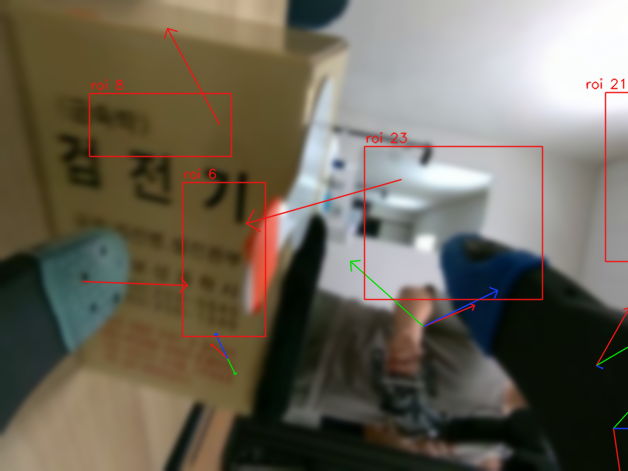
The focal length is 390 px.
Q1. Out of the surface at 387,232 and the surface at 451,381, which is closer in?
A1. the surface at 451,381

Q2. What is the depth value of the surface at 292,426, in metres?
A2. ~0.81 m

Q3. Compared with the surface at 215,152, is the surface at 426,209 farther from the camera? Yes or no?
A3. yes

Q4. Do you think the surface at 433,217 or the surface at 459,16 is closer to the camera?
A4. the surface at 459,16

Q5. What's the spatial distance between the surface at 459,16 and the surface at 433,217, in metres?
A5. ~1.78 m

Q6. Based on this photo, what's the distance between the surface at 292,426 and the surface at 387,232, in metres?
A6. ~2.35 m

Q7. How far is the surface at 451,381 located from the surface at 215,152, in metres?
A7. ~1.05 m

